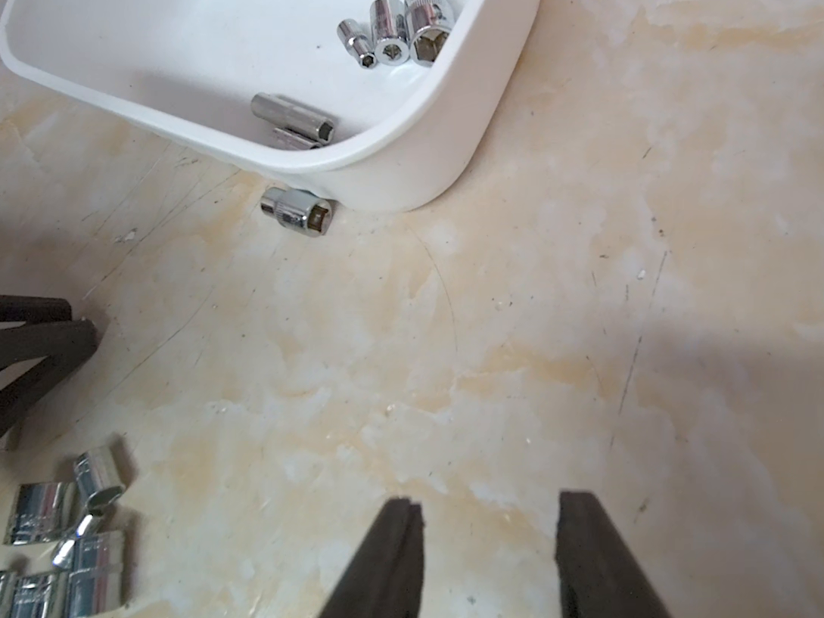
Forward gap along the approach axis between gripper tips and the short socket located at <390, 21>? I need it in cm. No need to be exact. 20
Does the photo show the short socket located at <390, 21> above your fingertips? yes
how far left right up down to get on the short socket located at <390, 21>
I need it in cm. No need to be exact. left: 5 and up: 7
